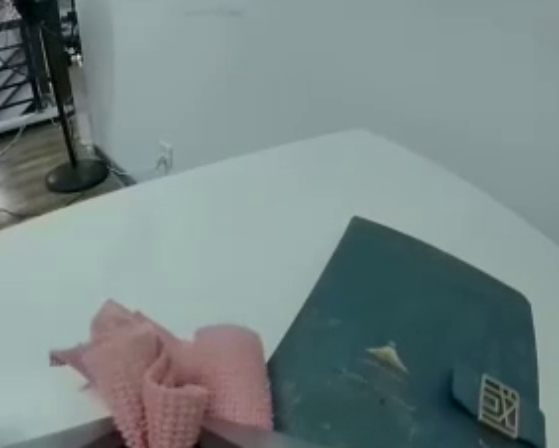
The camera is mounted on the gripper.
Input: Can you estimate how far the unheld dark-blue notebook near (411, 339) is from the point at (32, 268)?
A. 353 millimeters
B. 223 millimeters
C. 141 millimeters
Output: B. 223 millimeters
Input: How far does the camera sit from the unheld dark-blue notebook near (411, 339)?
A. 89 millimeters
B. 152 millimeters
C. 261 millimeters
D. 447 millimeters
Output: B. 152 millimeters
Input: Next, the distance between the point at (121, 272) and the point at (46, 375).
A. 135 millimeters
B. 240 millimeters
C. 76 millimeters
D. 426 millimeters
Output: C. 76 millimeters
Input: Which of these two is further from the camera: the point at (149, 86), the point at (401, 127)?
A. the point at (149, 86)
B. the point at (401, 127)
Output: A. the point at (149, 86)
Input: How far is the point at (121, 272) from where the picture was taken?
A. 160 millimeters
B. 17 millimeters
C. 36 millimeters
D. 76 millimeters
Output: A. 160 millimeters
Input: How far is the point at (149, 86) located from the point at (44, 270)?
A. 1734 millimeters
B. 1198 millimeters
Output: B. 1198 millimeters
